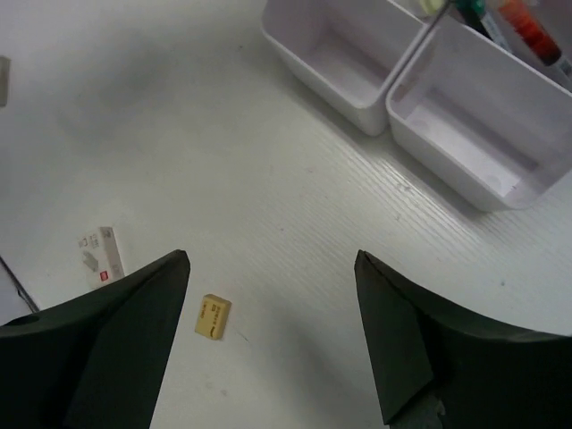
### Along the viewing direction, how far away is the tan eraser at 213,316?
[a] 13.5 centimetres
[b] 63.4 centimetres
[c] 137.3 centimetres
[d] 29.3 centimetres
[d] 29.3 centimetres

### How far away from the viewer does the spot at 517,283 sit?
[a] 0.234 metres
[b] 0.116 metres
[a] 0.234 metres

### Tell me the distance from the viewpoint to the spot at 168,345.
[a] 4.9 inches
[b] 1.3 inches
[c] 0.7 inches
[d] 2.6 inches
[a] 4.9 inches

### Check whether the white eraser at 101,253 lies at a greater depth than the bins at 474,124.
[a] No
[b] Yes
[b] Yes

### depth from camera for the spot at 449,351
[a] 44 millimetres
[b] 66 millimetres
[b] 66 millimetres

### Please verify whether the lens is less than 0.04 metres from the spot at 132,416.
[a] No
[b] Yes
[a] No

